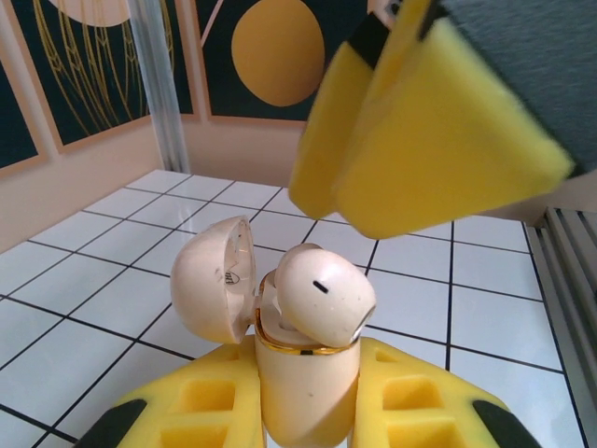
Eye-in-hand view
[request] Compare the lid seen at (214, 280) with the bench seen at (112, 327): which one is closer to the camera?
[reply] the lid
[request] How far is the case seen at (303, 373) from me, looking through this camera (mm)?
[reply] 66 mm
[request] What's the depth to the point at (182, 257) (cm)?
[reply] 7.1 cm
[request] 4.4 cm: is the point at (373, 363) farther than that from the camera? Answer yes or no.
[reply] yes
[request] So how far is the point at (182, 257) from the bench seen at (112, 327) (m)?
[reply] 0.383 m
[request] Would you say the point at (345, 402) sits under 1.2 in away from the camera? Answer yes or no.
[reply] no
